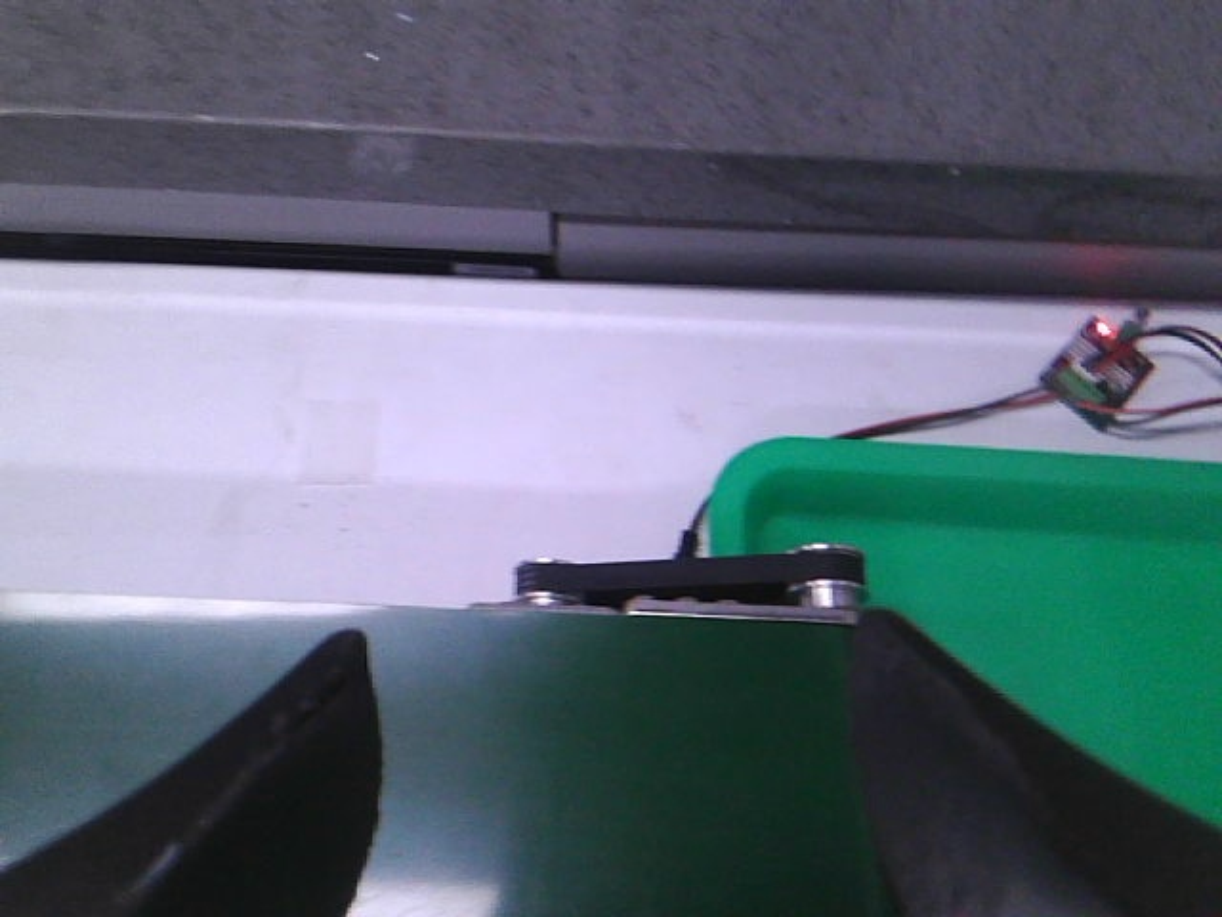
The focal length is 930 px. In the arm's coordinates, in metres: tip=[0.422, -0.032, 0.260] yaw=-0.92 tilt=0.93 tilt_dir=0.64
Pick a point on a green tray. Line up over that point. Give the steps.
Green tray: at (1062, 572)
Where the gripper would land: (618, 882)
Gap right in the image ≈ 0.179 m
Gap up in the image ≈ 0.115 m
Image right, in the arm's axes = (cos(yaw), sin(yaw)) = (cos(-0.92), sin(-0.92)) = (0.606, -0.796)
Image up, in the arm's axes = (-sin(yaw), cos(yaw)) = (0.796, 0.606)
Move = gap right * image right + gap up * image up = 0.179 * (0.606, -0.796) + 0.115 * (0.796, 0.606) = (0.200, -0.073) m
Target = tip + move = (0.422, -0.032) + (0.200, -0.073) = (0.622, -0.105) m
Length of the move = sqrt(0.200^2 + (-0.073)^2) = 0.213 m
Lined up before the move (within 0.02 m)? 0.213 >= 0.02, so no
